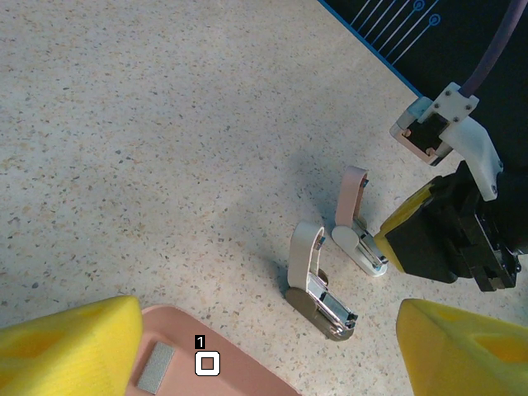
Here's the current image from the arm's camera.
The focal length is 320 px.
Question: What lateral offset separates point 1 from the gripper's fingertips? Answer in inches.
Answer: left 1.5 inches

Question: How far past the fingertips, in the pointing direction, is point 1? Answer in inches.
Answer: ~2.4 inches

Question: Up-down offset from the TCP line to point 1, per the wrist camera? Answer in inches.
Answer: down 4.3 inches

